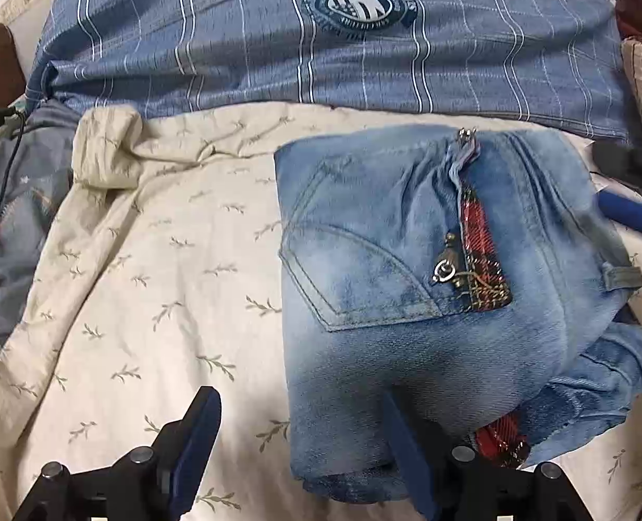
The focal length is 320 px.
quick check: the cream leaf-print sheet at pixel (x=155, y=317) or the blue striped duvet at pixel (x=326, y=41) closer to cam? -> the cream leaf-print sheet
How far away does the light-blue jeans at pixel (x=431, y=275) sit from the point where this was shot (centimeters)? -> 13.5 cm
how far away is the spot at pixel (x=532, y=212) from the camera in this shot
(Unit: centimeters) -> 15.5 cm
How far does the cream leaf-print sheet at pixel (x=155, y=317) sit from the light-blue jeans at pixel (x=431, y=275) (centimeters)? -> 17.3 cm
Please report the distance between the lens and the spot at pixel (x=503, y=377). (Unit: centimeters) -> 10.5 cm
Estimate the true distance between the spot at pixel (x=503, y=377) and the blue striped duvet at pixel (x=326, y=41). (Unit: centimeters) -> 42.2 cm
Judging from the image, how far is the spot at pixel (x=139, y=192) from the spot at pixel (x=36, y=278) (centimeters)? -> 14.4 cm
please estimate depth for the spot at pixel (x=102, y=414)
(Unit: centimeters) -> 15.0 cm
